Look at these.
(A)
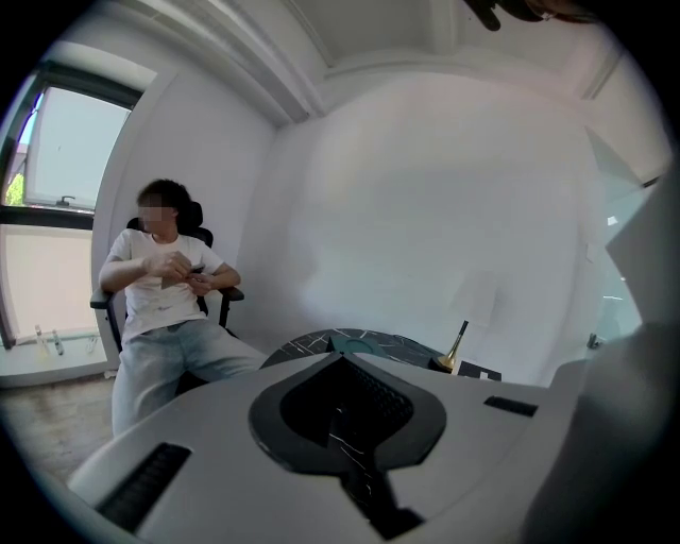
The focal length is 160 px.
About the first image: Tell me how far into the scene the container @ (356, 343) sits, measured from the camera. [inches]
17.2
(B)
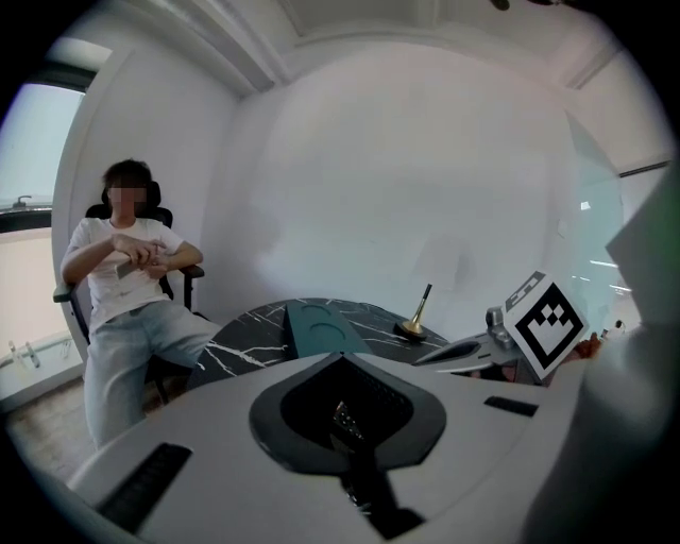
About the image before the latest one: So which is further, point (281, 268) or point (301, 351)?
point (281, 268)
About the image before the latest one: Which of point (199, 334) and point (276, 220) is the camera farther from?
point (276, 220)
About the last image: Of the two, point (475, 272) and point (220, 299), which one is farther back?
point (220, 299)
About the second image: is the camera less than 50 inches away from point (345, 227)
yes
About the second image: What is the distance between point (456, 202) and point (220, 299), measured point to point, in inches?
61.4
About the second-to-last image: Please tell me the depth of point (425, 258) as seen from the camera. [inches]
26.6
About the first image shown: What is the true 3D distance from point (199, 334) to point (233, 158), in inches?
45.7
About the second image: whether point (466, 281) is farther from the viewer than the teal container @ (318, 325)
yes
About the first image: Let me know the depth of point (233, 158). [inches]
34.6
